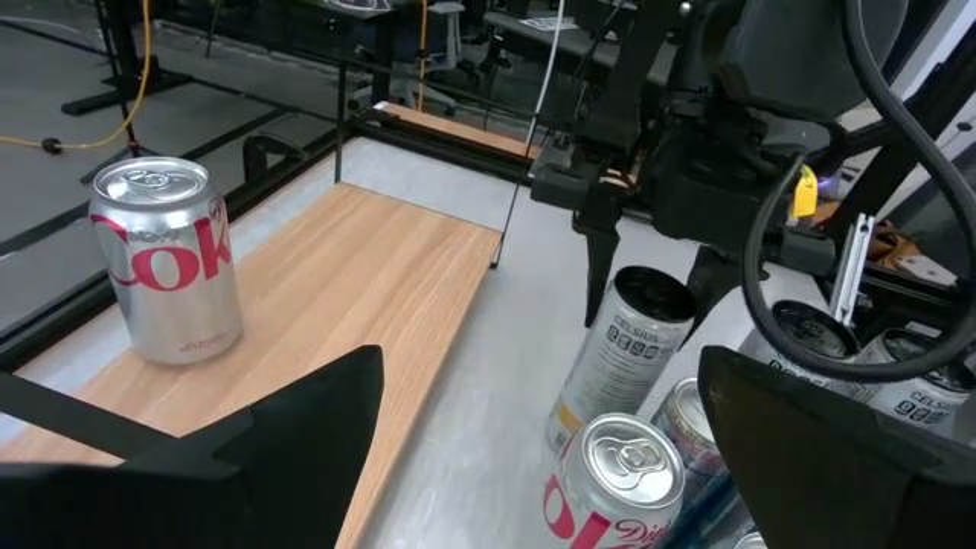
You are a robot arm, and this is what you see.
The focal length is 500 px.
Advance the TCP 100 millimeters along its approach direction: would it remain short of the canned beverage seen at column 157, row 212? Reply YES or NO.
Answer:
YES
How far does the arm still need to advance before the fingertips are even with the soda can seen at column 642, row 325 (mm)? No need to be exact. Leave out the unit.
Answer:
173
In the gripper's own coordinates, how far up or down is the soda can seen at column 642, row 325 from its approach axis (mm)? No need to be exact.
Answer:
72 down
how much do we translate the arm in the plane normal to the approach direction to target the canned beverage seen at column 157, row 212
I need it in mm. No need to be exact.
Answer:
189 to the left, then 0 up
